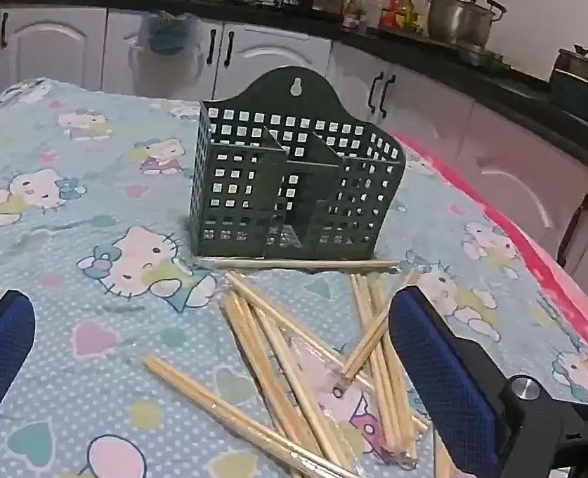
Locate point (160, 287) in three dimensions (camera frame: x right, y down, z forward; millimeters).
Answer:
(-100, 38, 317)

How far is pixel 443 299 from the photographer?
0.397 meters

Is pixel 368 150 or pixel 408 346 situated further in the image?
pixel 368 150

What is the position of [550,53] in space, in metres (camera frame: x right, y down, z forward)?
(0.882, -0.551, 1.155)

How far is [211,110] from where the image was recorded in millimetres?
366

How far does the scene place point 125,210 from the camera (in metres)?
0.397

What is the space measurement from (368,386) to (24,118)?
578 millimetres

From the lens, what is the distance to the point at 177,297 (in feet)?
1.024

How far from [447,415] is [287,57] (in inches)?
60.56

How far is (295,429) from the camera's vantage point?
23.7 cm

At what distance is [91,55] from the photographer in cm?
126.6

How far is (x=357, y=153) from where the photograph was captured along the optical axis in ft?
1.414

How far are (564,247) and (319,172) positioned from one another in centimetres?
49.0

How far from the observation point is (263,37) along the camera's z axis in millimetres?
1405

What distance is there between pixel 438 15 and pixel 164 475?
141.0 centimetres

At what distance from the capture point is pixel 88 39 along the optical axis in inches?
48.54

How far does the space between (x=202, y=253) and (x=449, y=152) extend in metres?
0.722

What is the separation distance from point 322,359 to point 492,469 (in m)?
0.236

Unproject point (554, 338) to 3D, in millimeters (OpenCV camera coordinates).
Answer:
(269, 107, 376)

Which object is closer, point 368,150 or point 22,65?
point 368,150

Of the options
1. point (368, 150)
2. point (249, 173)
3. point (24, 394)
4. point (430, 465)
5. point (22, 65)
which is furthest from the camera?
point (22, 65)

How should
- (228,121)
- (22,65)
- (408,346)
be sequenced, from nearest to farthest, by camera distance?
(408,346)
(228,121)
(22,65)

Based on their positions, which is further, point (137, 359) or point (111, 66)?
point (111, 66)
